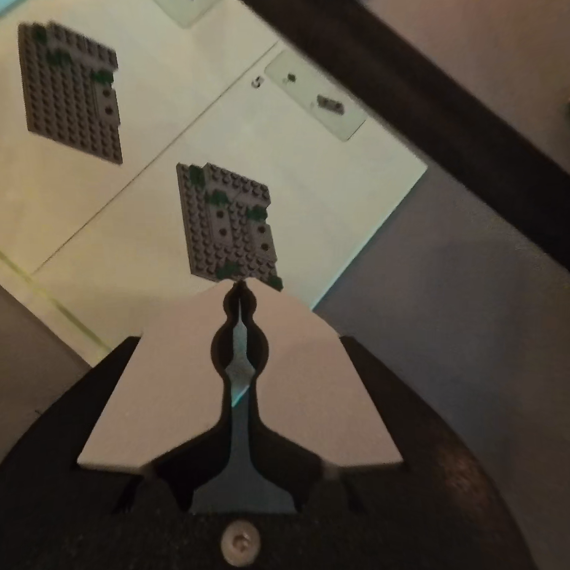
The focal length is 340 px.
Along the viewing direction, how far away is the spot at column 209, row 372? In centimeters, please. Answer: 8.1 centimeters.
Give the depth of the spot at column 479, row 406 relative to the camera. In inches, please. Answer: 6.6 inches.
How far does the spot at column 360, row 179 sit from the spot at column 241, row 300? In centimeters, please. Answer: 9.5 centimeters.
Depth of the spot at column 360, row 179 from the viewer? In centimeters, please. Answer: 17.8 centimeters.
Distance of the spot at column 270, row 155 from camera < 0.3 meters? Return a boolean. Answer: True
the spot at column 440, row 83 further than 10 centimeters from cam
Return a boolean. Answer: True
